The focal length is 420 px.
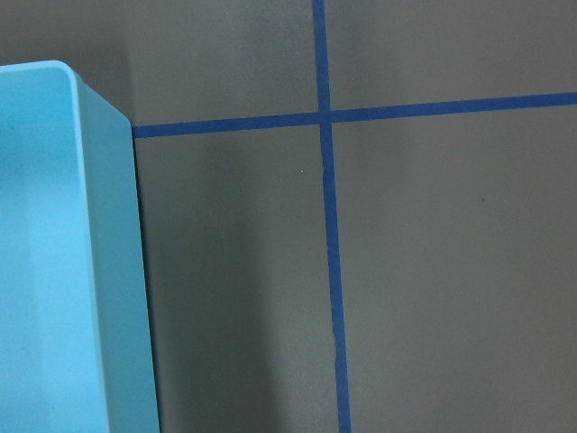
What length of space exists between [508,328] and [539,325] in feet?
0.085

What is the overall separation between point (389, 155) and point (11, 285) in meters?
0.350

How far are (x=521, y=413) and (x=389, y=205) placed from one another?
0.690 feet

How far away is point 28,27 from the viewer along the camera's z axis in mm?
365

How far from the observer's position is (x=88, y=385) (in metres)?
0.365

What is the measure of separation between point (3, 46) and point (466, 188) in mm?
423

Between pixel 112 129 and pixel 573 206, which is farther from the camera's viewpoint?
pixel 573 206

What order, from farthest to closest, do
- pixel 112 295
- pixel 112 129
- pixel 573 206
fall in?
pixel 573 206 > pixel 112 129 > pixel 112 295

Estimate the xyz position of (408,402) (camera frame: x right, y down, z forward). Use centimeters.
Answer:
(10.3, 16.1, 35.7)

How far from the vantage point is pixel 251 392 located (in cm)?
36.2

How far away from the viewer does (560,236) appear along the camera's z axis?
0.349 metres

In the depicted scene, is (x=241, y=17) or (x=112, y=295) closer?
(x=112, y=295)

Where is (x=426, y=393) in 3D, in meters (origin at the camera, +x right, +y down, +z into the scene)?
(0.118, 0.153, 0.356)

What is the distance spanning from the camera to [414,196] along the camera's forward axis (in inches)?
13.91

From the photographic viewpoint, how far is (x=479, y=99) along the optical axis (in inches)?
13.76

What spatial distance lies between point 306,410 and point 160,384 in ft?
0.426

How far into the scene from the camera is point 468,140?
35.0 centimetres

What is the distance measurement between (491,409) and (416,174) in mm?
211

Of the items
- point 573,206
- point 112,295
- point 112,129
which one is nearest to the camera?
point 112,295

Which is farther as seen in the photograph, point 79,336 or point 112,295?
point 79,336

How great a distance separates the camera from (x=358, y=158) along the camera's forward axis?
35.5 cm

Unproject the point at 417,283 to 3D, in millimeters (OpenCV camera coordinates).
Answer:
(110, 59, 355)

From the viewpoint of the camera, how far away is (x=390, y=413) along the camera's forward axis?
1.173 ft
